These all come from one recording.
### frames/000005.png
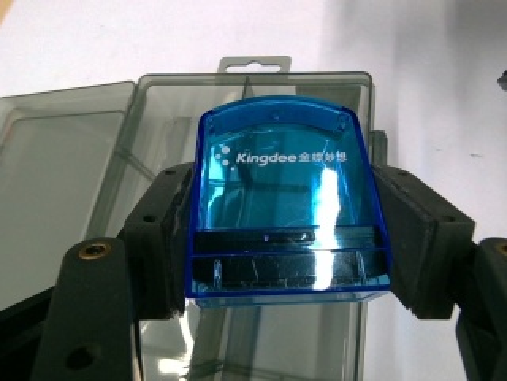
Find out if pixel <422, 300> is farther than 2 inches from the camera yes
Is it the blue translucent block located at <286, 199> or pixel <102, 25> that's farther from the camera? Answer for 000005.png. pixel <102, 25>
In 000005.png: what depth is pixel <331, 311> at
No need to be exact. 7 inches
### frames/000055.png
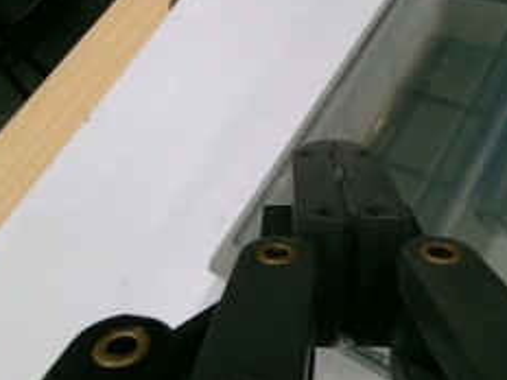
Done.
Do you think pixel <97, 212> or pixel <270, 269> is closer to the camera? pixel <270, 269>
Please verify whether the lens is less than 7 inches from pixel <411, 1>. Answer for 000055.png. no
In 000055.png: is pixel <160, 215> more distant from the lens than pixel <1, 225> no
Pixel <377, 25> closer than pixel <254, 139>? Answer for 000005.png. no
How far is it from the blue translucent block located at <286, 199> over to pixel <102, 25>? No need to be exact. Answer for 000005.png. 11 inches
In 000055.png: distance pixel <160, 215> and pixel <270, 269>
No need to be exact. 9 inches
